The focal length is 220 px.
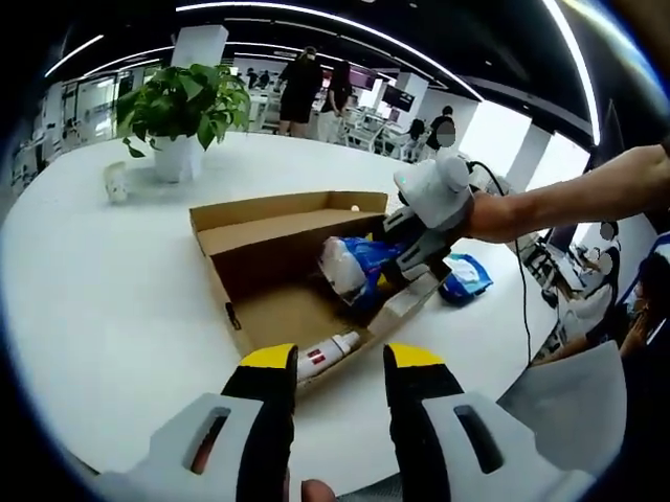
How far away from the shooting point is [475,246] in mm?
634

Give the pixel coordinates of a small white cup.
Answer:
(116, 179)

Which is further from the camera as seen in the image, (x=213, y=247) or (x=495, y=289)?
(x=495, y=289)

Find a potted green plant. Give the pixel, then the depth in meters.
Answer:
(180, 110), 0.282 meters

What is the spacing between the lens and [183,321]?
0.692 feet

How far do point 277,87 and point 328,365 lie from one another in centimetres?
327.5

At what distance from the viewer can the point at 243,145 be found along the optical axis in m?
0.713

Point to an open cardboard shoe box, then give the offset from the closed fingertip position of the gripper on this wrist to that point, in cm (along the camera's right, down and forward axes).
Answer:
[270, 274], offset (-9.4, -1.8, 15.5)

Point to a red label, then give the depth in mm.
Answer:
(322,357), 213 mm

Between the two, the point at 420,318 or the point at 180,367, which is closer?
the point at 180,367

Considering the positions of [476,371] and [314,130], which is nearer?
[476,371]

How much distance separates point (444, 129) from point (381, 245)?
374.2 centimetres

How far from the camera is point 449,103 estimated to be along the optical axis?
4787 mm

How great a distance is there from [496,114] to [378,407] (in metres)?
6.220

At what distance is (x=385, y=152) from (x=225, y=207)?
3353 mm

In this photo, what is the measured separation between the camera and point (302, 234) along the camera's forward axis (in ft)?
0.896

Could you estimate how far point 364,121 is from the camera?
4.013 m

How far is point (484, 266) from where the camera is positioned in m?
0.548

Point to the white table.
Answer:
(94, 294)

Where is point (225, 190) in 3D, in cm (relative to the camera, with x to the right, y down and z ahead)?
(-27.4, -13.7, 45.0)

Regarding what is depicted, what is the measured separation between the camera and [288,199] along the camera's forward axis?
1.336 ft

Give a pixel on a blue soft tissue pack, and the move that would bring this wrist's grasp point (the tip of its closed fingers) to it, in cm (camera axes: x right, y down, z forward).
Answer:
(354, 267), offset (1.5, -2.9, 13.9)

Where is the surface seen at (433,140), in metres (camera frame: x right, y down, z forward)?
(1.536, -1.852, 3.210)
